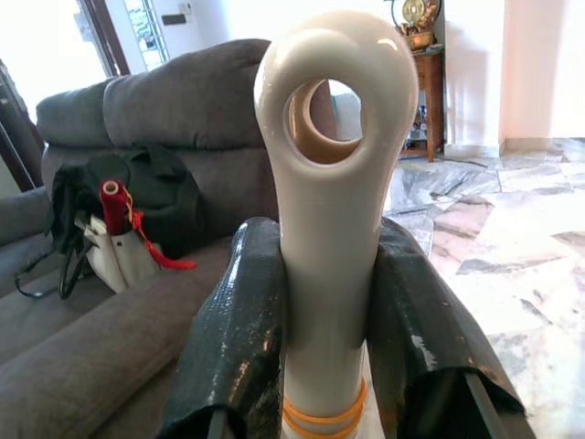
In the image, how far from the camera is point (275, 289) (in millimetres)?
67

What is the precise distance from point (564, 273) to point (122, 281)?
1.364 meters

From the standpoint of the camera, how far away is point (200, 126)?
32.23 inches

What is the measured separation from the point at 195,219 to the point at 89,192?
0.277 meters

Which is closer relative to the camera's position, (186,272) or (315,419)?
(315,419)

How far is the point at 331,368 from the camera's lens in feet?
0.279

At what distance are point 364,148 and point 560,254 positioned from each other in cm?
160.4

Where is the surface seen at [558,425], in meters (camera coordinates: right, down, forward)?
(0.584, 0.463, 0.828)

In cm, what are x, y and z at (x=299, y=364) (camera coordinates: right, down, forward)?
(0.1, 3.3, 8.4)

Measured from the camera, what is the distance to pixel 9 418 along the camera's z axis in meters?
0.466

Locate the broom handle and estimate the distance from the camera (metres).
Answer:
(333, 183), 0.064 metres

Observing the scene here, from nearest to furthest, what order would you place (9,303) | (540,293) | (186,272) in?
(186,272)
(9,303)
(540,293)

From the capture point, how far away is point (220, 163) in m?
0.808

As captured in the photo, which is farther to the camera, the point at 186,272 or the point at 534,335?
the point at 534,335

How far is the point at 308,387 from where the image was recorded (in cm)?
8.8

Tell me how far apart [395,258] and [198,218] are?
71.5 cm

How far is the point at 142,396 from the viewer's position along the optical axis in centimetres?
55.5

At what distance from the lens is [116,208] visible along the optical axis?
658 mm
